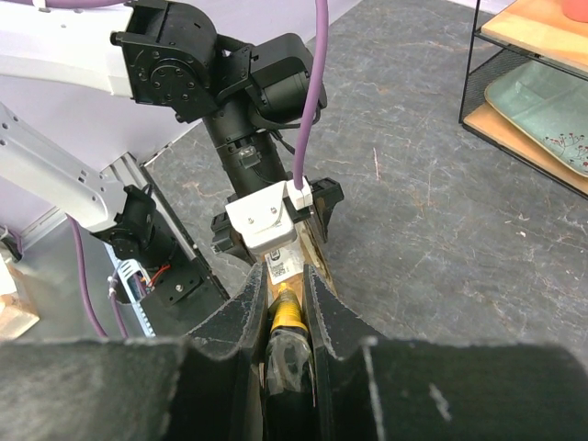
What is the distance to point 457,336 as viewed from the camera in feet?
1.38

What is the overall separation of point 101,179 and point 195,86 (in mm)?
253

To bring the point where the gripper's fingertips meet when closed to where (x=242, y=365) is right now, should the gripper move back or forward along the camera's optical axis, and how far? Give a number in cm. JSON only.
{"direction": "back", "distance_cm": 9.4}

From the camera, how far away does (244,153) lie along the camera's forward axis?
33.8cm

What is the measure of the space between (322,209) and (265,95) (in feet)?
0.41

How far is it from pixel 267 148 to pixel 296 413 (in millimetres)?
299

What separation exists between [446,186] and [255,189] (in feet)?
1.02

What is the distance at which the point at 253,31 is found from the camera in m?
0.80

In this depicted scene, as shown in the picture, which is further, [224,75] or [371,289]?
[371,289]

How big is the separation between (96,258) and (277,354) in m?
0.69

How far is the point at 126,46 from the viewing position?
0.881ft

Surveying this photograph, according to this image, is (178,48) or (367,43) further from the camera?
(367,43)

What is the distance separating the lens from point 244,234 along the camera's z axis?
289 millimetres

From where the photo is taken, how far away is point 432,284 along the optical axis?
18.13 inches

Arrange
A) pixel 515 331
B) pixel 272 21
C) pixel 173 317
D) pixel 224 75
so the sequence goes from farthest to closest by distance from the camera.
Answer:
pixel 272 21, pixel 173 317, pixel 515 331, pixel 224 75

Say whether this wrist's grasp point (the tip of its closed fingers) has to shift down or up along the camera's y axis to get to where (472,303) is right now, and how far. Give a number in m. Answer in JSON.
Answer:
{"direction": "down", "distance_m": 0.079}

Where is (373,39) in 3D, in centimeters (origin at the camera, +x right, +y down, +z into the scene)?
(16.9, -38.2, 74.6)

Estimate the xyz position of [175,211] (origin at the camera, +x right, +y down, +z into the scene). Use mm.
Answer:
(-217, -18, 664)

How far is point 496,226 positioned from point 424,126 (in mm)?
209

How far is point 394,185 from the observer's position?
55.3 cm

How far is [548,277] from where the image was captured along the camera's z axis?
42.4 cm

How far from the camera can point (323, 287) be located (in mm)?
115

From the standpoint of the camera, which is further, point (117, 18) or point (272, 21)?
point (272, 21)

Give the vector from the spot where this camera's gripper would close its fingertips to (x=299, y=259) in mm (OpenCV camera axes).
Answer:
(10, 26, 294)

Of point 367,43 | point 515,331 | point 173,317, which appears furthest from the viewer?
point 367,43

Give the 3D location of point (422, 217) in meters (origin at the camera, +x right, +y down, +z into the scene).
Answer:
(0.185, -0.006, 0.511)

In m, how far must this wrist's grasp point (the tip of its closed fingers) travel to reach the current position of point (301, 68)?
0.21
